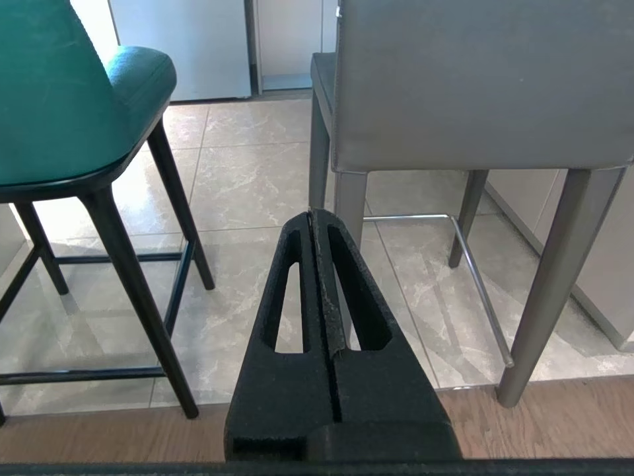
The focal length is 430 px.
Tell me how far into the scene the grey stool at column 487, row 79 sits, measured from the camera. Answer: 0.515 m.
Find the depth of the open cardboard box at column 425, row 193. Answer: Not in frame.
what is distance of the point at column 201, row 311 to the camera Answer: 1.112 m.
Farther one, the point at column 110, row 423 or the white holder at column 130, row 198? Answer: Not visible.
